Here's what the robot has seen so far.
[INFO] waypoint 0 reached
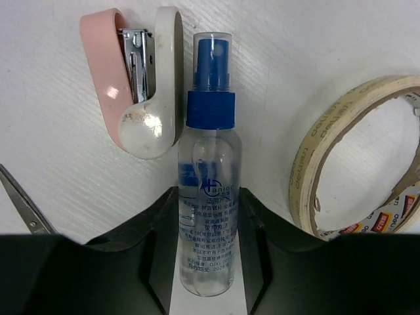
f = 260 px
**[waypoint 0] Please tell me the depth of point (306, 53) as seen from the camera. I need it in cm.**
approximately 13.0 cm

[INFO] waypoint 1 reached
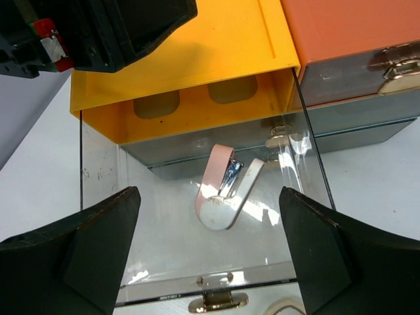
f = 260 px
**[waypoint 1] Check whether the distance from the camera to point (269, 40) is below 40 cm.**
yes

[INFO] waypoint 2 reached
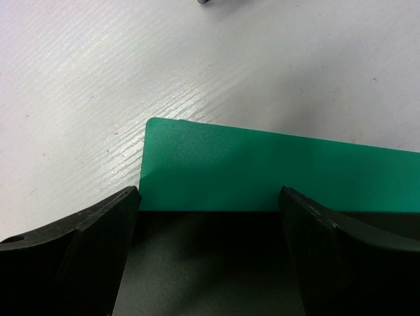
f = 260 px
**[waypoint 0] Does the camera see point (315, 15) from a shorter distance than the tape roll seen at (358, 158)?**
yes

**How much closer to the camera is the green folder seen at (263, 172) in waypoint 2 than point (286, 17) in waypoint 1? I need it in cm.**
4.1 cm

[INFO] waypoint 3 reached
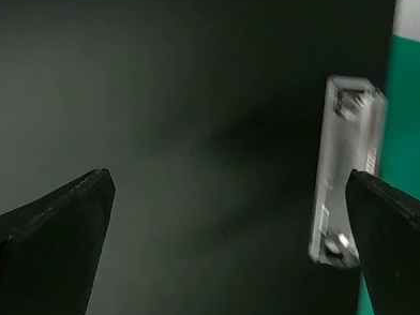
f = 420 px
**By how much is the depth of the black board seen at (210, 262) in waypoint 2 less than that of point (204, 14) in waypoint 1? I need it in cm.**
4.3 cm

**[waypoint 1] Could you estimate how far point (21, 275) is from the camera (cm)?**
approximately 5.9 cm

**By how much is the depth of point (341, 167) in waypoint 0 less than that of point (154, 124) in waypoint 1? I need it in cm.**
10.0 cm

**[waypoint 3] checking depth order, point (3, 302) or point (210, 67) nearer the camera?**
point (3, 302)

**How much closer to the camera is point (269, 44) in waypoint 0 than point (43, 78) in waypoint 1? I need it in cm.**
35.1 cm

